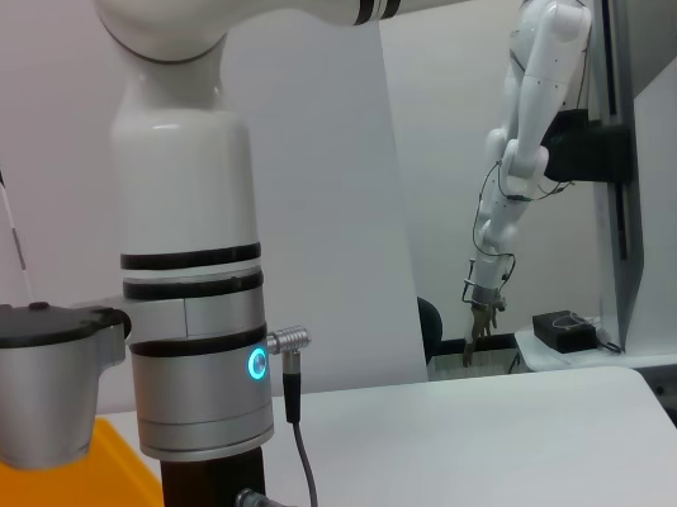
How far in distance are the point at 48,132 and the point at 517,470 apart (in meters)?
0.547

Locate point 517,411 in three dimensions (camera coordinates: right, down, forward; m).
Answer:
(0.156, 0.138, 0.672)

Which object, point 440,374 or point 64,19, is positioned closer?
point 64,19

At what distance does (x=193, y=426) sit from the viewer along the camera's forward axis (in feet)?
1.089

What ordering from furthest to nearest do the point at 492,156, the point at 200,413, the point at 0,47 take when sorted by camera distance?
the point at 492,156 > the point at 0,47 > the point at 200,413

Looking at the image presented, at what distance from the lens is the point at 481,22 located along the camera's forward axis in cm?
238.5

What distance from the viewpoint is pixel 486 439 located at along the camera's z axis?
0.631 metres

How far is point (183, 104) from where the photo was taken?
341 mm

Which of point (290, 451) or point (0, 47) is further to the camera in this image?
point (0, 47)

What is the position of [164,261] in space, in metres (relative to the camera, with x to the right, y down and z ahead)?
(-0.075, 0.004, 0.334)

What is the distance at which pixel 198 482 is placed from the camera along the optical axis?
33.8 centimetres

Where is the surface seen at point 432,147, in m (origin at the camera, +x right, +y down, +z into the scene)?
(0.304, -0.341, 2.497)

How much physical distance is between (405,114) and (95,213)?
70.86 inches

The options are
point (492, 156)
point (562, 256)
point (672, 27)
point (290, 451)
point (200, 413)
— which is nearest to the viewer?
point (200, 413)

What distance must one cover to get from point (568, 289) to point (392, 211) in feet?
6.526

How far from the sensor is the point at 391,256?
2.543 feet

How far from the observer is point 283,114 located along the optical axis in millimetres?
755

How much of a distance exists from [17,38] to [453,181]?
6.189 ft

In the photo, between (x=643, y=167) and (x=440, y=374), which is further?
(x=440, y=374)

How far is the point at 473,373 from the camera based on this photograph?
2.610 m

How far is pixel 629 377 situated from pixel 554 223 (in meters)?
1.928

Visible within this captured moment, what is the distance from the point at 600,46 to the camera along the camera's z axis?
1.896m

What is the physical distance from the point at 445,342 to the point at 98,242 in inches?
82.40
